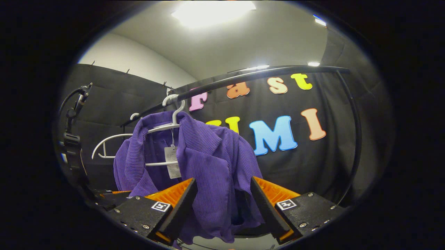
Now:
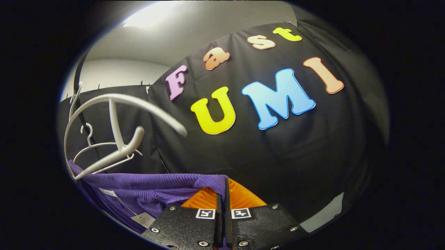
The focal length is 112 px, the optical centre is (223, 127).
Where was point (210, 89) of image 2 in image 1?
[225, 114]
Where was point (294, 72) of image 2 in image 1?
[291, 119]
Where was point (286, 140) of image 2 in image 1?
[269, 165]
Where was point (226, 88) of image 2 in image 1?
[238, 118]
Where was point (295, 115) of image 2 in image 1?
[280, 150]
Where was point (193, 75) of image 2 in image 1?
[215, 97]
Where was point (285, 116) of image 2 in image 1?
[273, 150]
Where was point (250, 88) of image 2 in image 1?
[255, 124]
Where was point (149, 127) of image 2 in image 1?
hidden
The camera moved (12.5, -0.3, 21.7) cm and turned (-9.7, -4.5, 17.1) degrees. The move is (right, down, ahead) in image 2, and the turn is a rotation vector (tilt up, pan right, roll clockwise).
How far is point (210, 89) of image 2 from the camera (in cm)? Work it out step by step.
Same point in image 1: (225, 114)
Lens distortion: too large to triangulate
Estimated depth ≈ 71.8 cm
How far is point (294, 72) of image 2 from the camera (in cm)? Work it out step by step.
Same point in image 1: (291, 119)
Lens distortion: too large to triangulate
Estimated depth ≈ 44.9 cm
